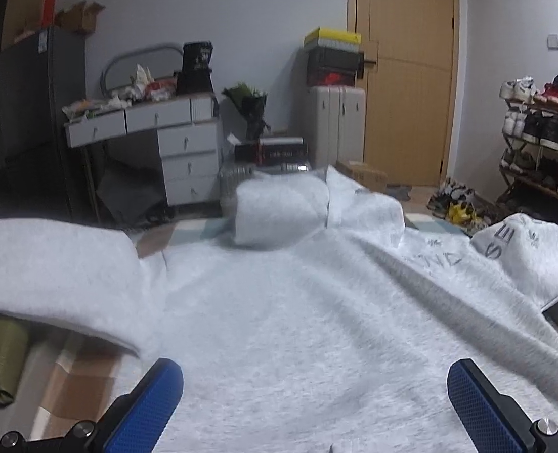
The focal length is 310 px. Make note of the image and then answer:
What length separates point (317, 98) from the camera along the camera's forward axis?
162.3 centimetres

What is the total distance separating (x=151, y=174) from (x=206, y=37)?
996mm

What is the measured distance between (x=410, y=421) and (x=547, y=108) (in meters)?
1.685

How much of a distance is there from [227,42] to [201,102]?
602 mm

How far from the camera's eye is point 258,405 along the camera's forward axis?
16.4 centimetres

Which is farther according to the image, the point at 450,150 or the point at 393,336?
the point at 450,150

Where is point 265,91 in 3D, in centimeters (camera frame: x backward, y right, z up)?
(-202.6, -10.8, 93.3)

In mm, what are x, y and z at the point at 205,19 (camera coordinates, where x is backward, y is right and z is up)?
(-1767, -532, 1428)

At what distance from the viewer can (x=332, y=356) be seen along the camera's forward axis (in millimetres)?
199

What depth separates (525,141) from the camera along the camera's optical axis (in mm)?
1221

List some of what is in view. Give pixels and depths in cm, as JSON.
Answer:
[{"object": "drawer desk", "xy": [188, 139], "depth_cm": 168.8}, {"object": "light grey hoodie", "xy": [314, 333], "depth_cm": 22.0}, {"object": "door", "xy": [404, 60], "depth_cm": 201.6}, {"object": "shoe rack", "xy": [557, 150], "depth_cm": 102.8}]

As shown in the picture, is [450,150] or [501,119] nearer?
[501,119]

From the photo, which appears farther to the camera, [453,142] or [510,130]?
[453,142]

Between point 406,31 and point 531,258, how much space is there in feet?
7.655

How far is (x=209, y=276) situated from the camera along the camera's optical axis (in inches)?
11.68

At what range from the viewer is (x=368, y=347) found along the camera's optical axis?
202mm

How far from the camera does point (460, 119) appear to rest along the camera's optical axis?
2.200m

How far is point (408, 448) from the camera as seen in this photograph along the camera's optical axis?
0.131 m
